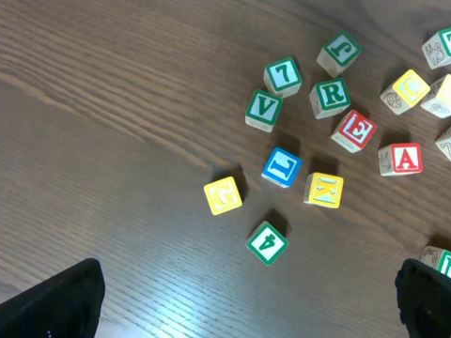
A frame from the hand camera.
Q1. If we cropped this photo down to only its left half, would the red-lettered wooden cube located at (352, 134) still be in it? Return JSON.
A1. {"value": "no"}

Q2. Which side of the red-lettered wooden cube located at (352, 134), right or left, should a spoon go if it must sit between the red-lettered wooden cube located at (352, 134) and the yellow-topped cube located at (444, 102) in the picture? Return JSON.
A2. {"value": "right"}

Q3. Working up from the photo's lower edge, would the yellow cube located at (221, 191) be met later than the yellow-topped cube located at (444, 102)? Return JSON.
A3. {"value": "no"}

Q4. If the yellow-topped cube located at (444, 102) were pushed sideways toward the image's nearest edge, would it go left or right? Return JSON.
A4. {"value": "right"}

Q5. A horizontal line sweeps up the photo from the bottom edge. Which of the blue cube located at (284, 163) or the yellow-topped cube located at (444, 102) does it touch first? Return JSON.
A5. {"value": "the blue cube"}

